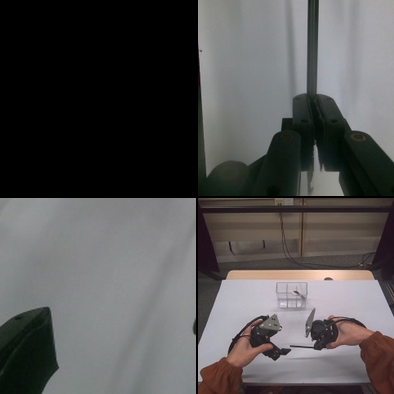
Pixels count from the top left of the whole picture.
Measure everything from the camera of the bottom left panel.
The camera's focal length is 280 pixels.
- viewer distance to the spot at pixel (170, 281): 8 in
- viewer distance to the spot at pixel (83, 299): 9 in
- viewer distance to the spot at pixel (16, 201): 11 in
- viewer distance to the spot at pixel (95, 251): 9 in
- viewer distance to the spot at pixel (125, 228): 10 in
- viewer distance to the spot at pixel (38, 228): 10 in
